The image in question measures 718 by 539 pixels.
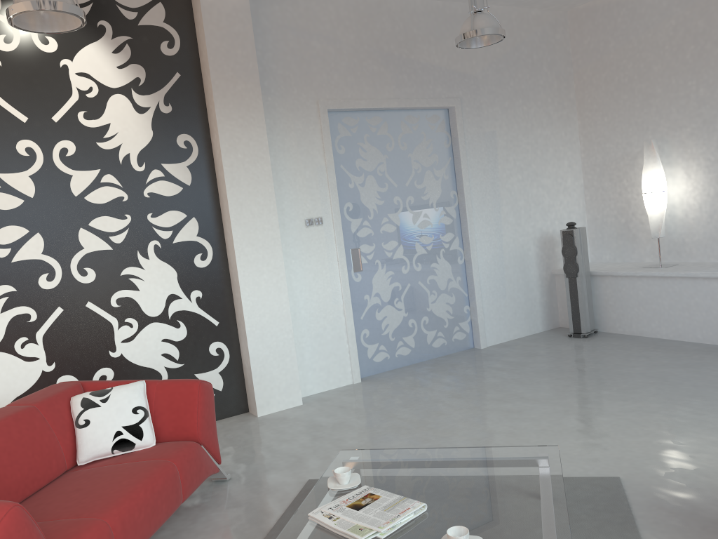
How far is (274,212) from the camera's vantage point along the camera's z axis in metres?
5.06

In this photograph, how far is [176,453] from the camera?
323 cm

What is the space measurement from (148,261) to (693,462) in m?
3.84

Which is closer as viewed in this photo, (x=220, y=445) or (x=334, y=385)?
(x=220, y=445)

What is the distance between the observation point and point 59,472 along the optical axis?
3182 millimetres

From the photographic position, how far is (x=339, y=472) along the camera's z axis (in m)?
2.85

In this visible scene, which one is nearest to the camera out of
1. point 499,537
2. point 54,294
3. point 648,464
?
point 499,537

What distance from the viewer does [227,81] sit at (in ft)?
15.9

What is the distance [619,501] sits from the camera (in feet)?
9.62

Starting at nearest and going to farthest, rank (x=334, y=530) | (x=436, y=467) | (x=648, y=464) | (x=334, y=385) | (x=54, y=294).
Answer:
1. (x=334, y=530)
2. (x=436, y=467)
3. (x=648, y=464)
4. (x=54, y=294)
5. (x=334, y=385)

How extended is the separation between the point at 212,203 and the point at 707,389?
392cm

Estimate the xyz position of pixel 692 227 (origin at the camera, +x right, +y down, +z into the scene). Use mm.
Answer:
(3282, -418, 6120)

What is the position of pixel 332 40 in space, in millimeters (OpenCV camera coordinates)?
(-240, -2035, 5527)

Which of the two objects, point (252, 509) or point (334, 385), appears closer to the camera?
point (252, 509)

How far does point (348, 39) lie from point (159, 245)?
2517 mm

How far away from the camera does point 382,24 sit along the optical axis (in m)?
5.79

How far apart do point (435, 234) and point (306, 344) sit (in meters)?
1.78

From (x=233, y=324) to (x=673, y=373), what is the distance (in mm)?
3486

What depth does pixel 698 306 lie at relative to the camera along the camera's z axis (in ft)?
18.2

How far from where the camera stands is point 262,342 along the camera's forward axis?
5.01 m

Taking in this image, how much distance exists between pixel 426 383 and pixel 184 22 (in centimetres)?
355

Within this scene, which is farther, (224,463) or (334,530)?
(224,463)

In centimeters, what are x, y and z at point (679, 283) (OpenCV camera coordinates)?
(293, 13, 568)
